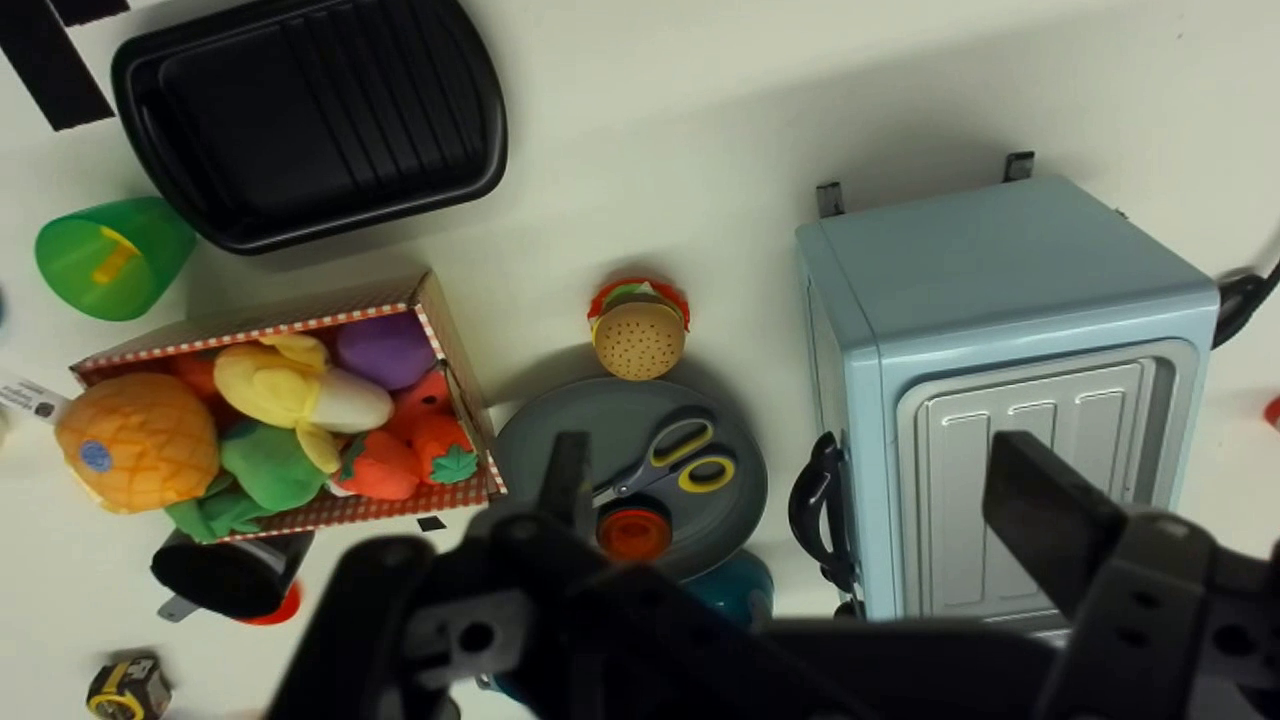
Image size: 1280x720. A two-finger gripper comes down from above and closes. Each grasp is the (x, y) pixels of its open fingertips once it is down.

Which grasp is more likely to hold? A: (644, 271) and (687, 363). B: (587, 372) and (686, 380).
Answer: A

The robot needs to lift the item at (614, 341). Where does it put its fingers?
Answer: [[580, 325], [696, 328]]

